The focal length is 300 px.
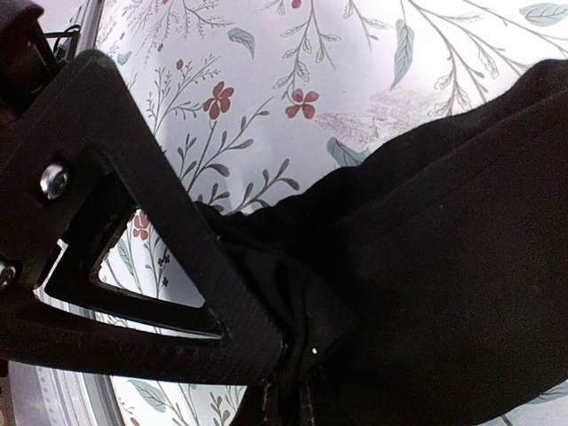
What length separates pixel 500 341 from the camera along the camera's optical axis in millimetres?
64

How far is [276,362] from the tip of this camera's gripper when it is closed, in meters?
0.029

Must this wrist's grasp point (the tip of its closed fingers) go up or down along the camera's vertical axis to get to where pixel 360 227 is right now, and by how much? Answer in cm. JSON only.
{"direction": "up", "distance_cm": 4.7}

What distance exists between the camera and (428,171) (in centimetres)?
8.4

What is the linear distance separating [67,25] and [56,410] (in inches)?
22.11

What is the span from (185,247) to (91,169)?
1.00 inches

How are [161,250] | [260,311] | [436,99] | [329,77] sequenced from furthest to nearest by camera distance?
[161,250] → [329,77] → [436,99] → [260,311]

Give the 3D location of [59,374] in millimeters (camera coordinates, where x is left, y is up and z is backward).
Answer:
(196, -142, -185)

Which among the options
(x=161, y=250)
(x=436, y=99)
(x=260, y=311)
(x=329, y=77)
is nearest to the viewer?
(x=260, y=311)

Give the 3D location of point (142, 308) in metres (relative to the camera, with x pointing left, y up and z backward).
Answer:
(0.053, -0.036, -0.099)

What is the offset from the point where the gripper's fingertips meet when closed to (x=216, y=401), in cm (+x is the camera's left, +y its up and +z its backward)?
(3.2, -3.2, -2.0)

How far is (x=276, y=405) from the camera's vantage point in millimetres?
65

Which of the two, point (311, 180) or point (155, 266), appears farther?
point (155, 266)

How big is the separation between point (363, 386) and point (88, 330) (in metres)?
0.078

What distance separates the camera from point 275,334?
0.067 meters

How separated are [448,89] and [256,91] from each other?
0.081 meters

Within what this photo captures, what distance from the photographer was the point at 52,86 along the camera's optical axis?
0.040 m

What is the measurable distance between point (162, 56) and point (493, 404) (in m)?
0.240

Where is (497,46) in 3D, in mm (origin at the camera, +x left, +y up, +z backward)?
(-80, 62, -83)

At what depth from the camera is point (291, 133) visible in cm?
11.7

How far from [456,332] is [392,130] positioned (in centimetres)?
6.9

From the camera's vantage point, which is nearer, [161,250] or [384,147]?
[384,147]

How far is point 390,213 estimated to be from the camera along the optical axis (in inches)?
3.50

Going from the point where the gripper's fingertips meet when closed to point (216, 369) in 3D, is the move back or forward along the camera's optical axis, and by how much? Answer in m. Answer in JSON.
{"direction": "back", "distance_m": 0.033}

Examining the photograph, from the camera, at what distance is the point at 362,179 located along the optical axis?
0.318ft

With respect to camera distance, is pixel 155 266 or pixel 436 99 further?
pixel 155 266

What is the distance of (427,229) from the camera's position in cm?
8.2
